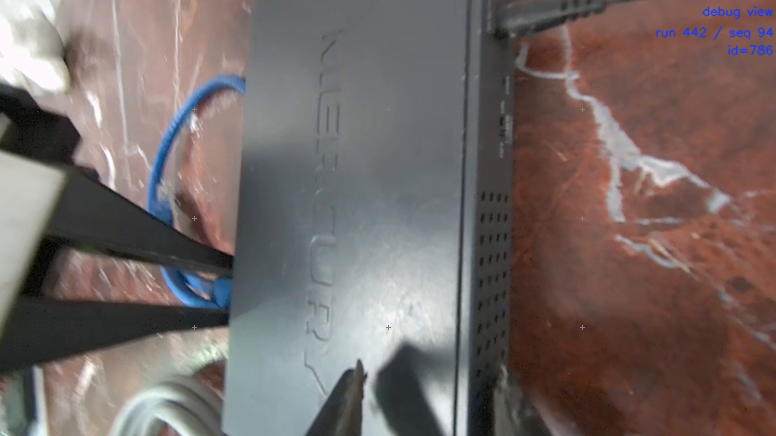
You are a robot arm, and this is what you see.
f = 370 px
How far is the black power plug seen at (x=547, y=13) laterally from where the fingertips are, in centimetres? 3.1 centimeters right, more or less.
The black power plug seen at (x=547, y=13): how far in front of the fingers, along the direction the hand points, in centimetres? I'd say 3.4 centimeters.
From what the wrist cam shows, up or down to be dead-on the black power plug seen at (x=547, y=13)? I'd say up.
